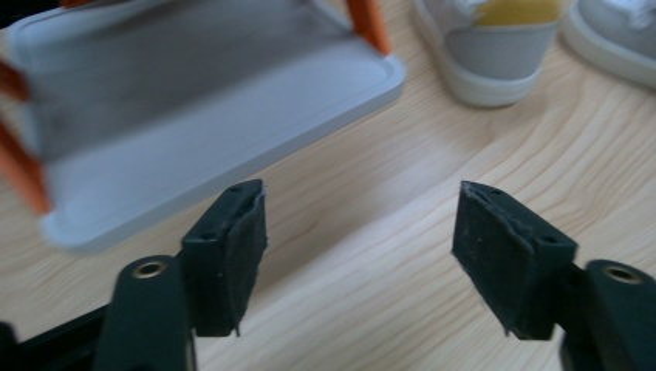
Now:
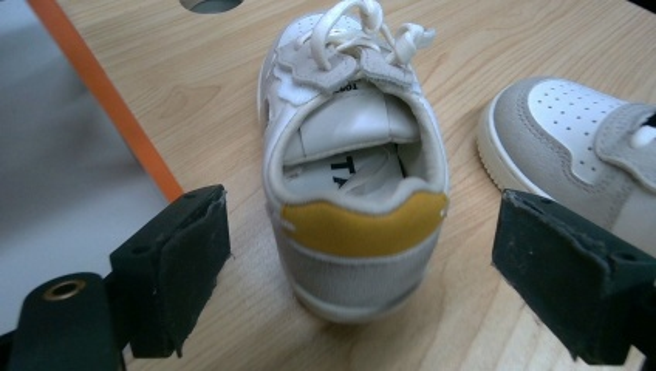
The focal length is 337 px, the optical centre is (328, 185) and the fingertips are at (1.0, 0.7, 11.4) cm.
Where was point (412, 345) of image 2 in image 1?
[528, 122]
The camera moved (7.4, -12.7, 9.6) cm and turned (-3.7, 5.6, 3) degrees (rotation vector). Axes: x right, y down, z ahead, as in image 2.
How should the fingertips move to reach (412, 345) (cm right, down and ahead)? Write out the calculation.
In image 1: (528, 122)
Lens distortion: small
Corrected for the turn = (528, 122) rotated by (3.7, -5.6, -3) degrees = (484, 94)
Disparity in y = 94 - 345 = -251 px
Pixels from centre = 94 - 185 = -91 px
Depth = (focal length * move down - pixels from centre * move ahead) / disparity = (337 * (-12.7) - (-91) * 9.6) / (-251) = (-4279.9 - (-873.6)) / (-251) = -3406.3 / (-251) = 13.6 cm
Right of the camera = (x - centre x) * depth / focal length = (412 - 328) * 13.6 / 337 = 3.4 cm
Down from the camera = (y - centre y) * depth / focal length = (345 - 185) * 13.6 / 337 = 6.5 cm
From the fingertips = (right, down, depth) - fingertips = (3.4, 6.5, 13.6) - (1.0, 0.7, 11.4) = (2.4, 5.8, 2.2) cm
Between the fingers? no
